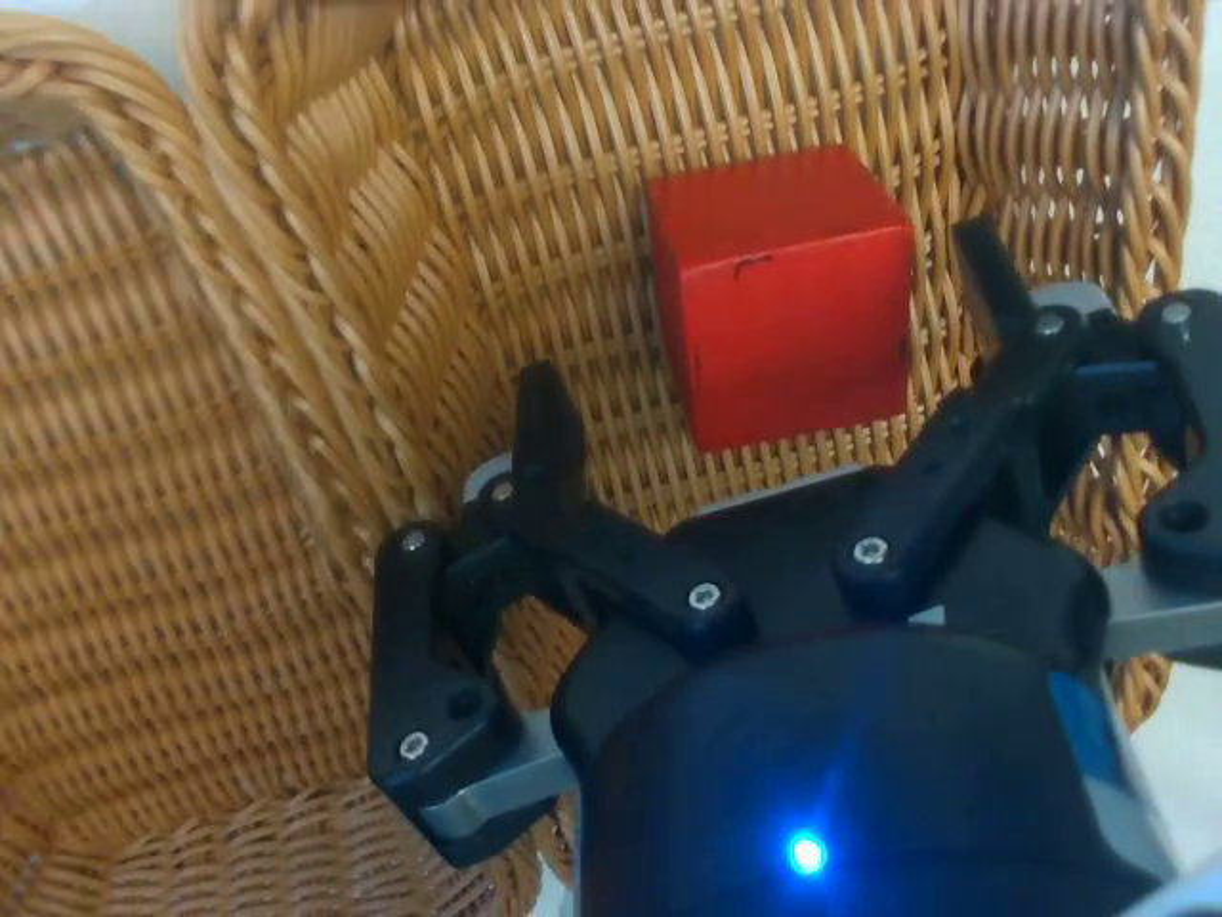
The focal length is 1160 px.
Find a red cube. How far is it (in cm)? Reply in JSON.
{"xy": [787, 253], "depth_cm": 23.8}
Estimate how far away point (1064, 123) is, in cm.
26.1
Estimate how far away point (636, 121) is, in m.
0.275
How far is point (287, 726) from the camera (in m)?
0.381
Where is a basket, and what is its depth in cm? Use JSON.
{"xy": [281, 285], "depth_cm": 23.5}
